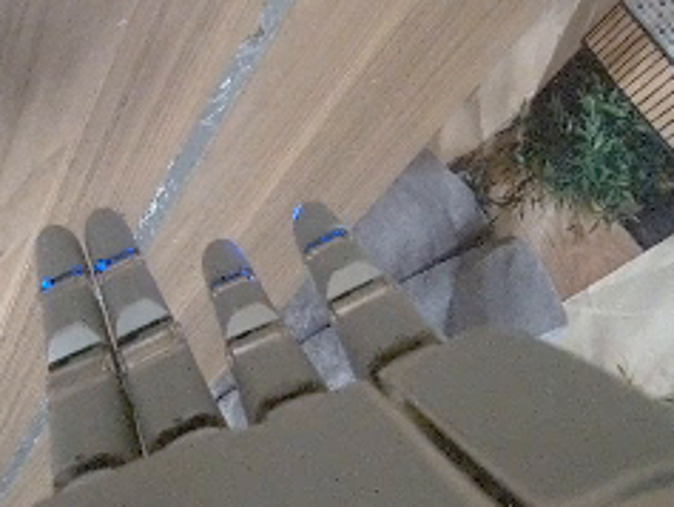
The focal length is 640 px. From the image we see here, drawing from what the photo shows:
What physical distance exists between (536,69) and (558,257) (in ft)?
0.394

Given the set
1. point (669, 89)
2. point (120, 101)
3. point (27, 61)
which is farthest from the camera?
point (669, 89)

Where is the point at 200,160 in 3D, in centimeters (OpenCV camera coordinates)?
(-7.4, -4.5, 33.3)

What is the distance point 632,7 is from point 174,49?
12.47 inches

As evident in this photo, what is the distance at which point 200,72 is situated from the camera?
0.913 feet

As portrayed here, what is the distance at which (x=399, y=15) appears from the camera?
14.19 inches

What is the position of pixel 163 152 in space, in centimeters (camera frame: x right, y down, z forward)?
(-8.7, -4.6, 30.5)

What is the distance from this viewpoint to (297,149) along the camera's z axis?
40.1 cm

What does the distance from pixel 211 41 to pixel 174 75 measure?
2.0 cm

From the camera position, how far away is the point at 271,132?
1.193 ft

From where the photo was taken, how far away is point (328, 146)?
1.406 feet

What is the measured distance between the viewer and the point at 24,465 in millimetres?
517

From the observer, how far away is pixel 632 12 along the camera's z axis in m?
0.455

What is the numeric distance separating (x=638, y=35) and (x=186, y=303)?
33.0cm

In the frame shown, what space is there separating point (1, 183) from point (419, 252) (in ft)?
1.264

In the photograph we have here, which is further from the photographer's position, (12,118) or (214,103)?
(214,103)

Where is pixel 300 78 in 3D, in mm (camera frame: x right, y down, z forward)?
(-23, -83, 339)

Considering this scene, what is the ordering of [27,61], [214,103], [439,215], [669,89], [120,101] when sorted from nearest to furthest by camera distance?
[27,61]
[120,101]
[214,103]
[669,89]
[439,215]

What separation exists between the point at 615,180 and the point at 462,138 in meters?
0.110

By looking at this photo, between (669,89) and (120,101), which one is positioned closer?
(120,101)

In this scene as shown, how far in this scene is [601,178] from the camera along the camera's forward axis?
465 millimetres

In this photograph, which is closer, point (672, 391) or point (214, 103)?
point (214, 103)

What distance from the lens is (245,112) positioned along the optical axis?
32.9 cm
